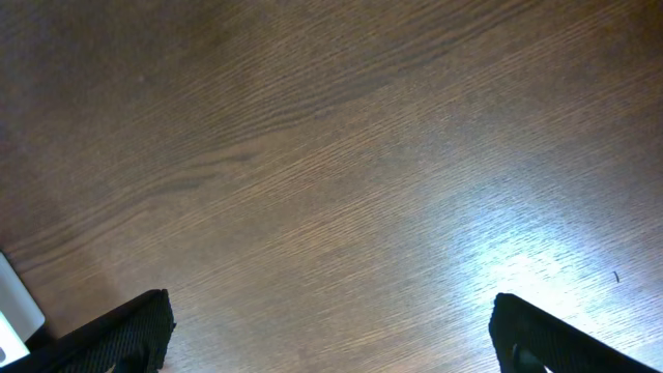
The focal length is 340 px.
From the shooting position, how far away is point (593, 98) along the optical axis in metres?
0.250

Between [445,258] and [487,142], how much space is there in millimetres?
100

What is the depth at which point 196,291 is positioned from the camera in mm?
300

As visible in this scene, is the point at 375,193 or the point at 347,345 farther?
the point at 347,345

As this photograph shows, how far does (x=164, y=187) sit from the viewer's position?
284mm

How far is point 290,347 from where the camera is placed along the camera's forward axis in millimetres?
304

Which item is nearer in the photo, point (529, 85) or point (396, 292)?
point (529, 85)

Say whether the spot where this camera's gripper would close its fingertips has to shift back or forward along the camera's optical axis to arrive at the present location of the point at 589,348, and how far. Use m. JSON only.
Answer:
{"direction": "back", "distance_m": 0.032}

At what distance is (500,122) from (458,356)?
20.5cm

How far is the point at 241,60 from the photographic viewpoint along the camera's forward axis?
26.1cm

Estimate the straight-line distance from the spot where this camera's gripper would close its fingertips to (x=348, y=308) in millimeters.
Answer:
213

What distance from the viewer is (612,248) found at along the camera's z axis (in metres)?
0.270

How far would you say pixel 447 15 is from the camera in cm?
24.6

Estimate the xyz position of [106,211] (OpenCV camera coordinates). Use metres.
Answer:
(-0.195, 0.023, 0.292)

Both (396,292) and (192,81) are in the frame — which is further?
(396,292)

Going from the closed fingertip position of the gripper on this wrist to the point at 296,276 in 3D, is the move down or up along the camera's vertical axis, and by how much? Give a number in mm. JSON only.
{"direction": "down", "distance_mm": 44}

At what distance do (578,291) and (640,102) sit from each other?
6.14 inches

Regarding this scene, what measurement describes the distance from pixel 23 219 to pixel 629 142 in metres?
0.509

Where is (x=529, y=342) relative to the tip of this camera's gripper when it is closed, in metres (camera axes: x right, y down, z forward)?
(0.046, 0.001, -0.018)

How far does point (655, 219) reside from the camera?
264 mm

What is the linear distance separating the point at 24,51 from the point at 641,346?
57.0cm

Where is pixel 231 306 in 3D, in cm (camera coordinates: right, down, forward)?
(-8.7, 10.8, 30.0)

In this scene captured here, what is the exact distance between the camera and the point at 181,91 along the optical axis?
0.880ft

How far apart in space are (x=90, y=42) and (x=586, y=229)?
42.6cm

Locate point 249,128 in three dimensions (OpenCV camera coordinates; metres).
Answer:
(-0.064, -0.045, 0.270)
